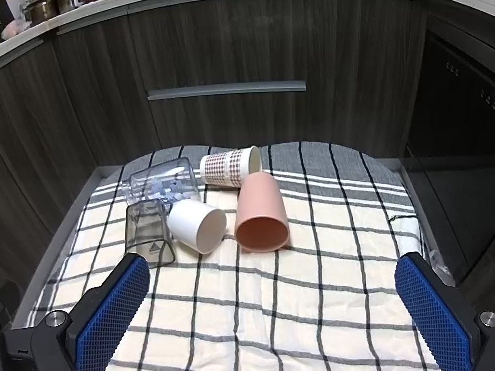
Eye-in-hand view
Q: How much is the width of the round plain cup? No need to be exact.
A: around 9 centimeters
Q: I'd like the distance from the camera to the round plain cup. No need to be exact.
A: around 38 centimeters
